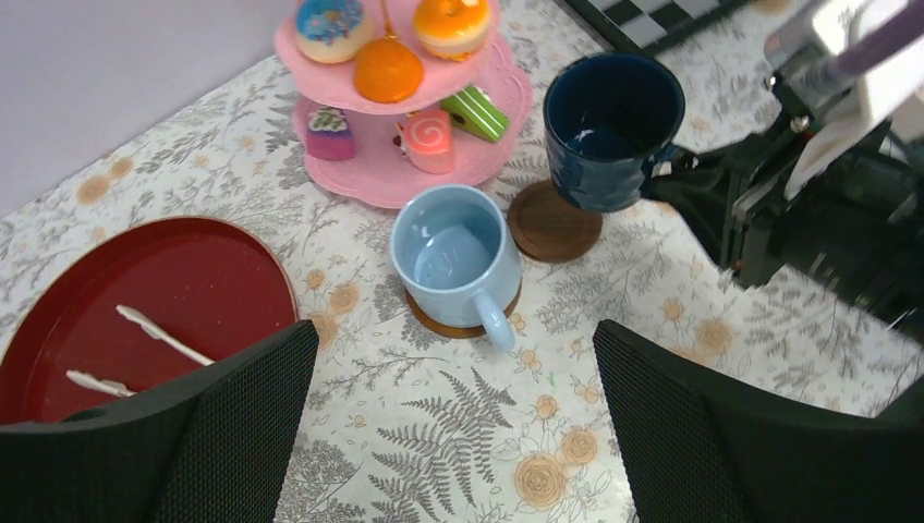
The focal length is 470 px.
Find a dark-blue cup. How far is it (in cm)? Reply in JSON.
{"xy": [614, 106], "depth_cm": 35.4}
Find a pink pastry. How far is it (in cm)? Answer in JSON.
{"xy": [428, 128], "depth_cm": 47.1}
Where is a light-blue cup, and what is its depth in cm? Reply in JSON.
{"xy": [453, 250], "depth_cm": 43.9}
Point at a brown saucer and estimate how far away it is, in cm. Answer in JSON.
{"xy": [556, 229], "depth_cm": 44.6}
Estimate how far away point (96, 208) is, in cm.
54.0
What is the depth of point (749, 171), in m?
0.205
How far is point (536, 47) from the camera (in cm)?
54.5
